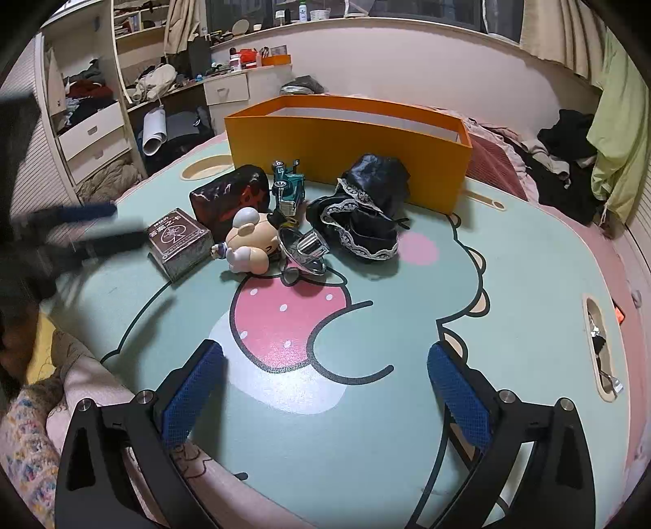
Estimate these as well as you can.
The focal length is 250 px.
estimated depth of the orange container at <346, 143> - 7.6 inches.
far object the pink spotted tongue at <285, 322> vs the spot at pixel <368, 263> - The spot at pixel <368, 263>.
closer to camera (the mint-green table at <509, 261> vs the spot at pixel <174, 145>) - The mint-green table at <509, 261>.
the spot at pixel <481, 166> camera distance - 10.4 inches.
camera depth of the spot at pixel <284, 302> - 5.5 inches.
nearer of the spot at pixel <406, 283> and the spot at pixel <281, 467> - The spot at pixel <281, 467>.
